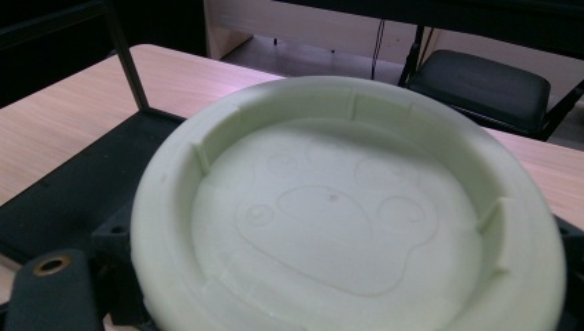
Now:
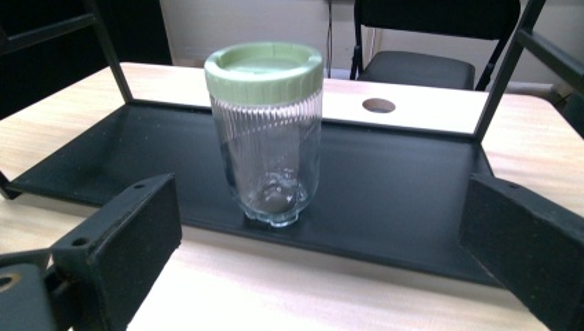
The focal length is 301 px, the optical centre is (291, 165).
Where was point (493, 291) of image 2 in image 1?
out of view
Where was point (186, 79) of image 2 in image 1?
[219, 79]
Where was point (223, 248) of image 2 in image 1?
out of view
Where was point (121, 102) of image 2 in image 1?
[135, 108]
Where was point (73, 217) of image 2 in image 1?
hidden
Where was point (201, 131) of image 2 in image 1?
hidden
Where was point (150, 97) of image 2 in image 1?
[171, 103]
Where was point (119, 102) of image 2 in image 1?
[133, 105]
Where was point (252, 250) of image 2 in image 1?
out of view
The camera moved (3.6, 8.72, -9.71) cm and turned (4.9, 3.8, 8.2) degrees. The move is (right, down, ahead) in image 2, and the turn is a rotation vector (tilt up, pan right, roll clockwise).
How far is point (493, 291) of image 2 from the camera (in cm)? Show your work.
Same point in image 1: out of view, so can't triangulate
Estimated depth ~ 22.5 cm
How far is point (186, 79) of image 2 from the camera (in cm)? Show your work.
Same point in image 1: (219, 79)
Lens distortion: small
With the camera's turn undone = (219, 79) rotated by (-4.9, -3.8, -8.2) degrees = (189, 117)
Parallax in y = 117 - 79 = 38 px
Pixels from centre = 117 - 165 = -48 px
Depth = (focal length * move down - pixels from centre * move ahead) / parallax = (301 * 8.72 - (-48) * (-9.71)) / 38 = (2624.72 - 466.08) / 38 = 2158.64 / 38 = 56.8 cm
